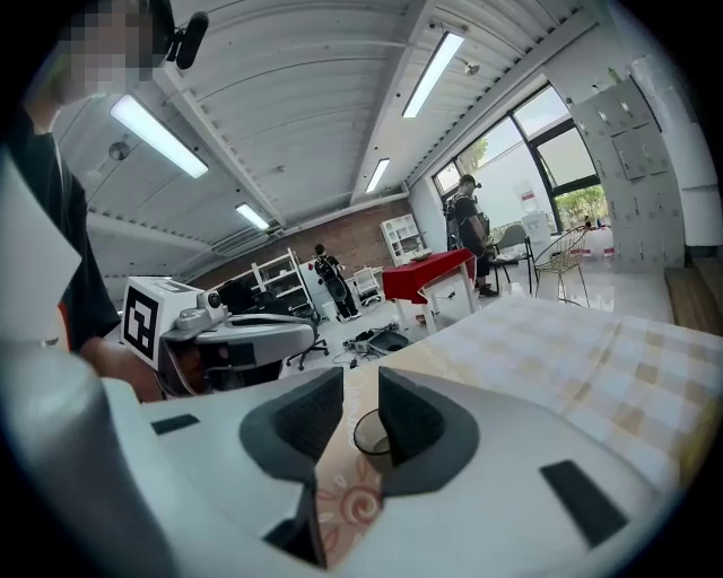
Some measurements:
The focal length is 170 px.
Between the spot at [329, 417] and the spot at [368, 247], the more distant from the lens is the spot at [368, 247].
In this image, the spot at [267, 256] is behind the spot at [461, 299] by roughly 220 cm.
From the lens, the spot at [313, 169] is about 267 cm away.
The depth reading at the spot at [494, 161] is 229 cm.
